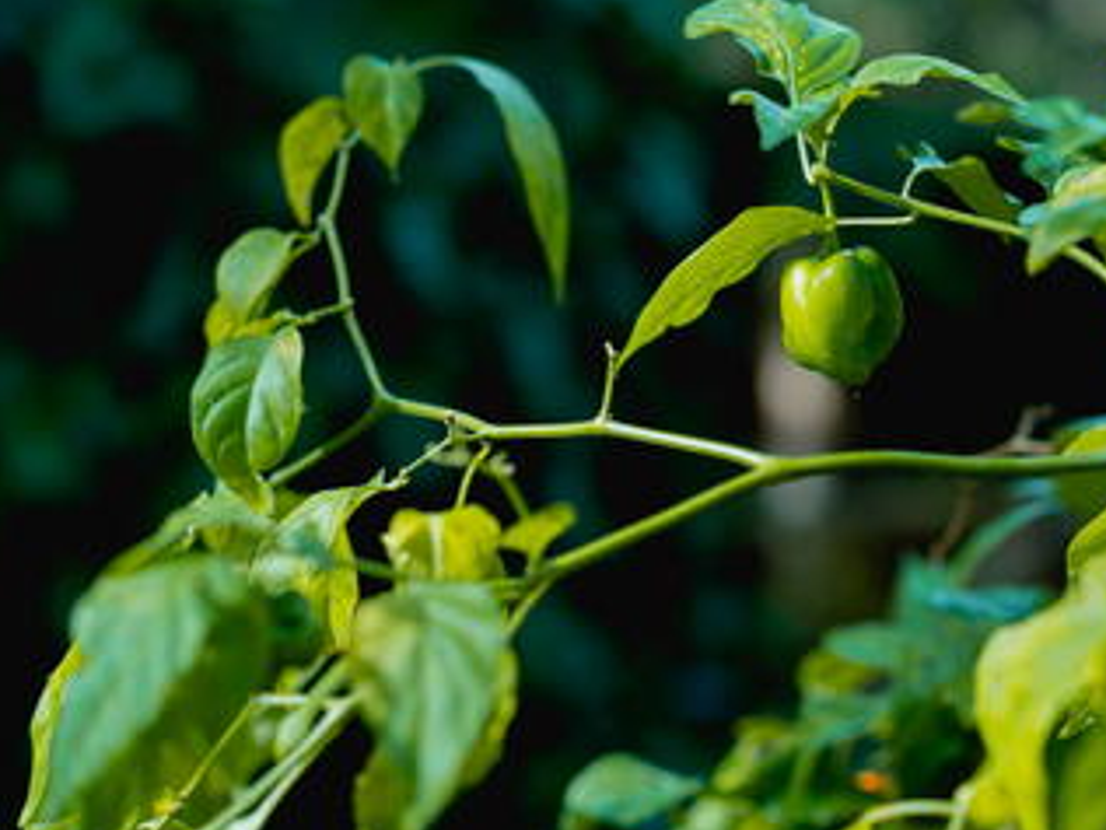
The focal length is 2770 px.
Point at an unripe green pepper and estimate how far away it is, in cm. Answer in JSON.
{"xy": [841, 313], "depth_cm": 96.7}
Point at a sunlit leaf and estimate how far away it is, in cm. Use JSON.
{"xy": [148, 691], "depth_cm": 69.3}
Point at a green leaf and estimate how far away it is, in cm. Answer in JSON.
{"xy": [421, 709], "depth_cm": 69.9}
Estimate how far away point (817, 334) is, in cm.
97.2
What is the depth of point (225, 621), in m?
0.718
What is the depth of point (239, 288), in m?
0.998
